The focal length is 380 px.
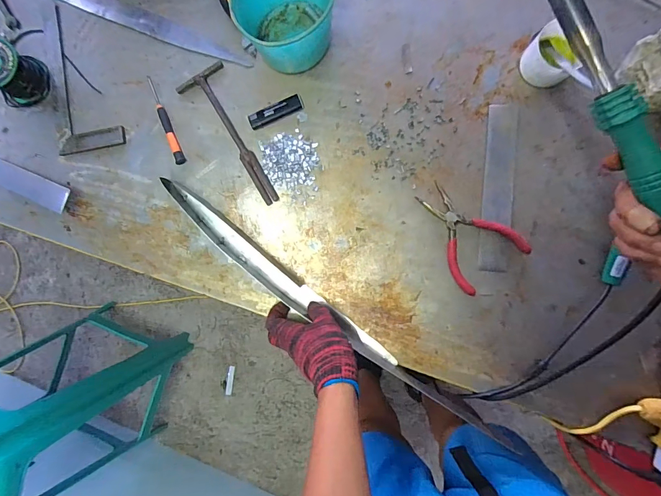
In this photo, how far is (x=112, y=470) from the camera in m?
1.020

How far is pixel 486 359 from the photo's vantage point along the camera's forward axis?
541mm

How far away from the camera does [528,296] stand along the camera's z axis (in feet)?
1.768

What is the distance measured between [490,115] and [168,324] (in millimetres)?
1230

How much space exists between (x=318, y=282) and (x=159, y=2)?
503 millimetres

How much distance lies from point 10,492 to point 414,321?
32.15 inches

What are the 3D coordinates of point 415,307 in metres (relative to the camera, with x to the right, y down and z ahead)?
(0.115, 0.084, 0.541)

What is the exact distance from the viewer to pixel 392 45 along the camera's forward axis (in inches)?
21.53

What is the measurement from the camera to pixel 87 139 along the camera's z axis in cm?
55.5

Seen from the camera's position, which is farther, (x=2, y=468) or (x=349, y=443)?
(x=2, y=468)

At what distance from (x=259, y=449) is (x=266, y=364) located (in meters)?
0.287

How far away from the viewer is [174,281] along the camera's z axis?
557 millimetres

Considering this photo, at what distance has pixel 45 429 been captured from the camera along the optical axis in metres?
0.756

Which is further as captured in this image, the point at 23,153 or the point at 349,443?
the point at 23,153

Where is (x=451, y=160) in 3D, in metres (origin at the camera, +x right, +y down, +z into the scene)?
(0.165, -0.121, 0.544)

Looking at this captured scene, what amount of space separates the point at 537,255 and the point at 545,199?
0.076 metres

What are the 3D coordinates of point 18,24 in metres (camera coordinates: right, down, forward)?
(-0.514, -0.368, 0.566)

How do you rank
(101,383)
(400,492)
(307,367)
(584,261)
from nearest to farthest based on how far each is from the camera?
(307,367) < (584,261) < (400,492) < (101,383)

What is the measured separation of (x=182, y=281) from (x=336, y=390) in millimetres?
284

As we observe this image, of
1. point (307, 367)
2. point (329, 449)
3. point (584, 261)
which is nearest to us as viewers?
point (329, 449)

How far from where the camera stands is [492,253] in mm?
537

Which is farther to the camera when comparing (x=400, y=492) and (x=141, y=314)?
(x=141, y=314)

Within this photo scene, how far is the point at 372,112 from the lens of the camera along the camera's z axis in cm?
54.7
